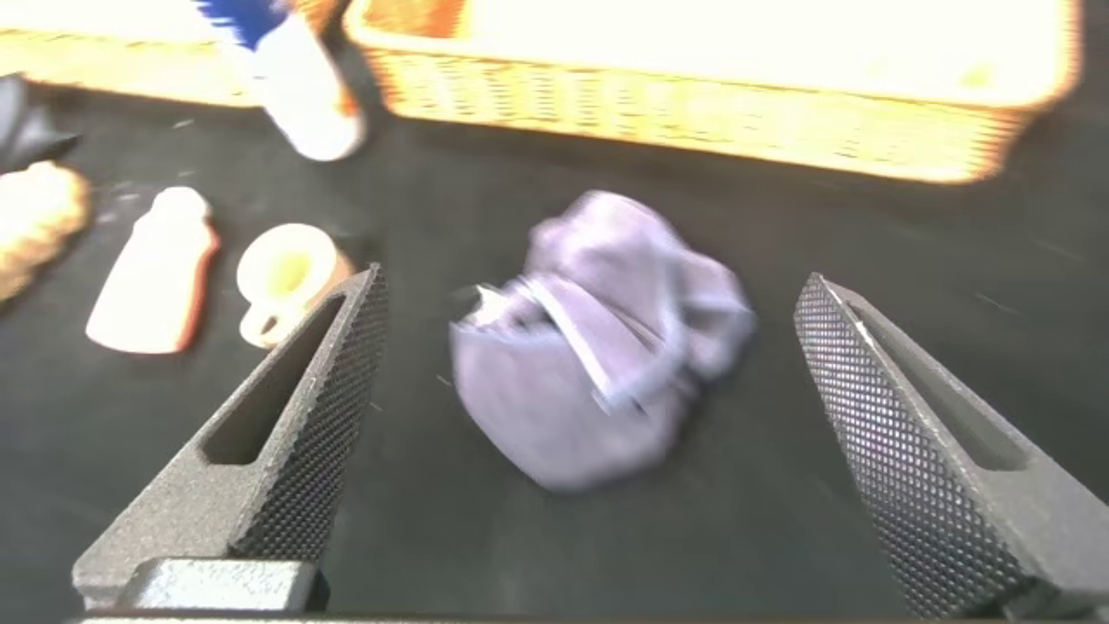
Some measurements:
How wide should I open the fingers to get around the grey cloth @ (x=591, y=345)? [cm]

Roughly 13.7 centimeters.

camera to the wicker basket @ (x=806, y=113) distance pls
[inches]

Maybe 12.1 inches.

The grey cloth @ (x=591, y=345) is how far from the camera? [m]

0.256 meters from the camera.

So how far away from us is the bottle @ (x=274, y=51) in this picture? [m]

The camera is 0.326 meters from the bottle @ (x=274, y=51).

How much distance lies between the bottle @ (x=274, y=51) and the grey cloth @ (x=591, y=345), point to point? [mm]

About 256 millimeters, straight-line.

